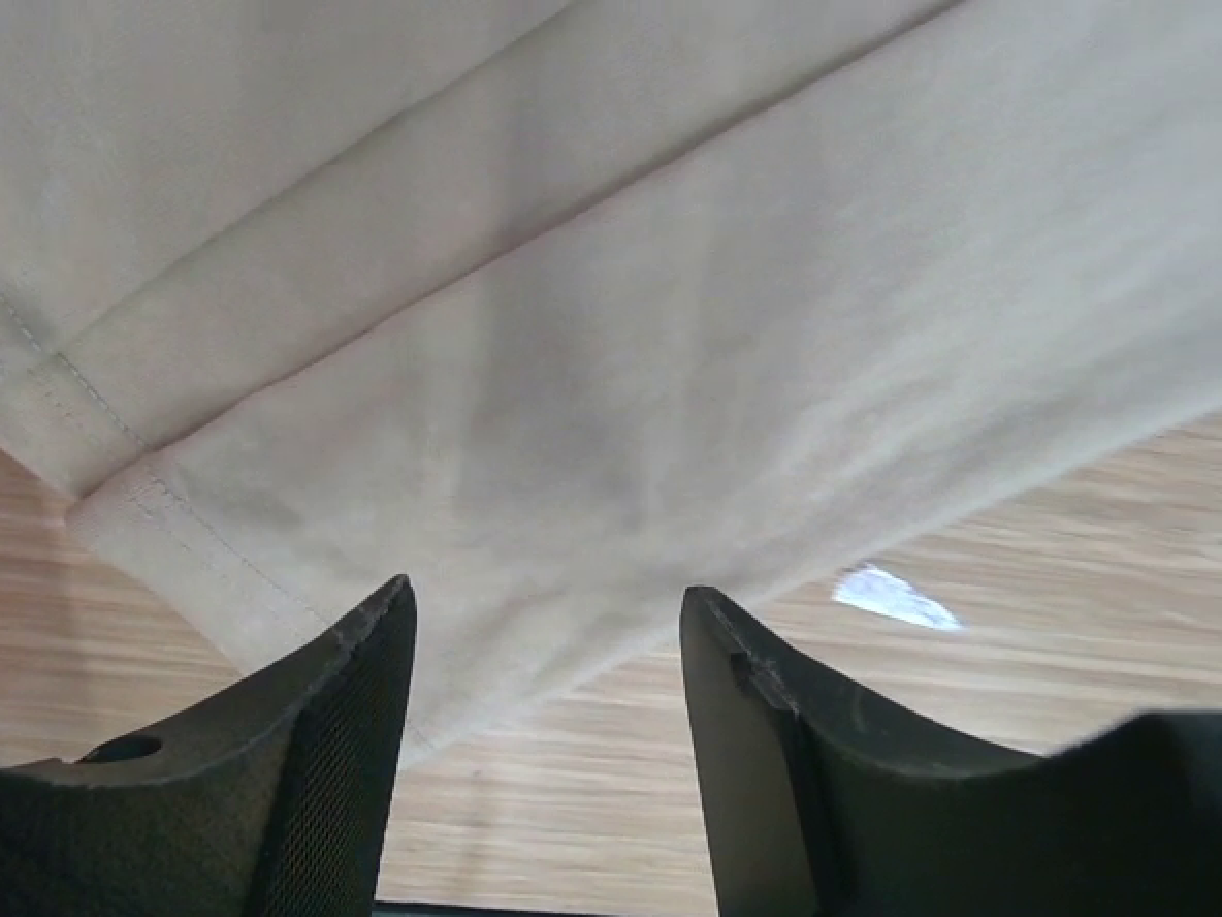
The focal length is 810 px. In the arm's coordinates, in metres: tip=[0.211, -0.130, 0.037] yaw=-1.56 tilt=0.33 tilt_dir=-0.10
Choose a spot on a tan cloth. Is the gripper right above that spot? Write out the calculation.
Tan cloth: at (737, 290)
Where the gripper would land: (549, 517)
Offset right in the picture ≈ 0.035 m
Offset up in the picture ≈ 0.050 m
Picture right, in the arm's axes = (cos(yaw), sin(yaw)) = (cos(-1.56), sin(-1.56)) = (0.011, -1.000)
Picture up, in the arm's axes = (-sin(yaw), cos(yaw)) = (1.000, 0.011)
Move = offset right × picture right + offset up × picture up = 0.035 × (0.011, -1.000) + 0.050 × (1.000, 0.011) = (0.050, -0.034) m
New position = tip + move = (0.211, -0.130) + (0.050, -0.034) = (0.261, -0.164) m
Distance to move = √(0.050² + (-0.034)²) = 0.060 m
Lined up (within 0.02 m)? 0.060 ≥ 0.02, so no
